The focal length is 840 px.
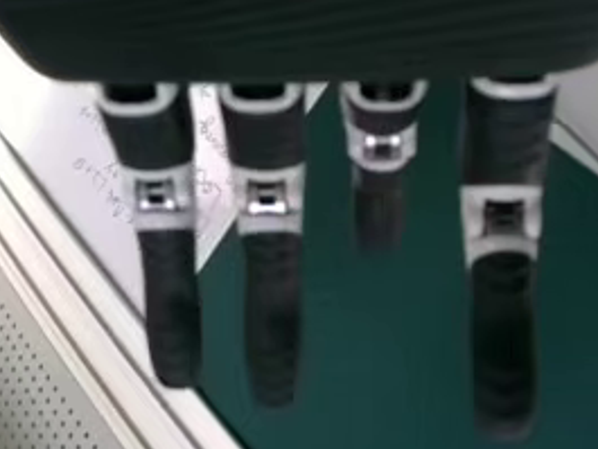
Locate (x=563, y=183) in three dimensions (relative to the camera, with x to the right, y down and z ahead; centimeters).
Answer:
(23.1, -3.8, 71.9)

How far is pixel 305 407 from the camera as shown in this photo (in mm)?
820

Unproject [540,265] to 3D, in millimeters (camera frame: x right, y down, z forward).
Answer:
(210, 34, 716)

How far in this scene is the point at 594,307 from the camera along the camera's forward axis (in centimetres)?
68.3

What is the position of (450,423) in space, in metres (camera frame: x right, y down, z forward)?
(0.136, 0.178, 0.735)

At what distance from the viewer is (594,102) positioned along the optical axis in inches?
25.64

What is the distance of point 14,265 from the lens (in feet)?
3.58

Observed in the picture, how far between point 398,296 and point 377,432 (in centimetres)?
13.0

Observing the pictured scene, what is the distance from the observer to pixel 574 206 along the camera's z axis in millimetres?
710

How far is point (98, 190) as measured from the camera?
1030 mm

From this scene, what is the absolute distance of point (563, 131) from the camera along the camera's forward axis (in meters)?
0.70

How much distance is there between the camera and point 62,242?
1048 millimetres

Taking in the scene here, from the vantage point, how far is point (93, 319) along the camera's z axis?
988 mm
